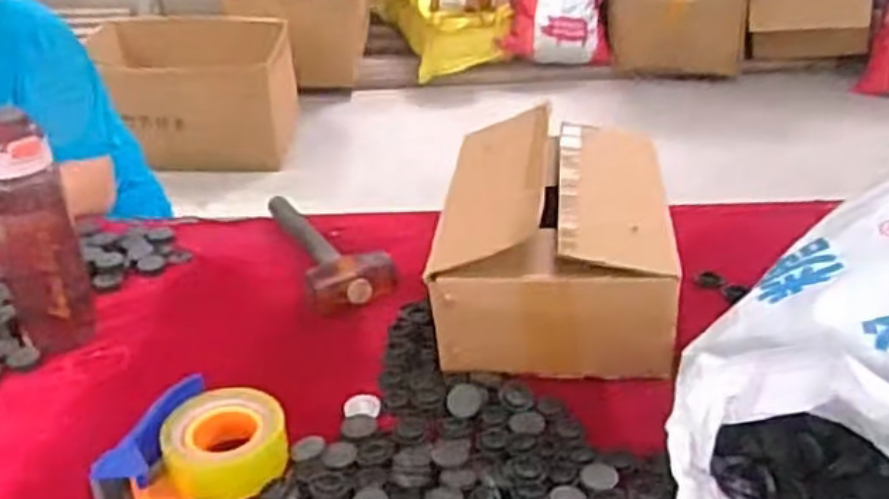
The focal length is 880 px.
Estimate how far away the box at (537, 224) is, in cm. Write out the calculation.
Edge pixels: (547, 103), (547, 377)
Actual size ≈ 32.0 cm
Size in the image = 377 - 103 = 274 px
Distance from the camera = focal length · actual size / size in the image = 880 · 32.0 / 274 = 102.8 cm
